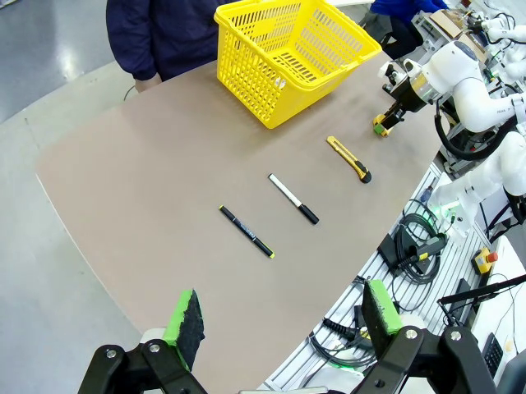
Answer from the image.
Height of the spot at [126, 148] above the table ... 0.0 cm
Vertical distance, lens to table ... 50.7 cm
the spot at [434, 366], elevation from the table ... 43.0 cm
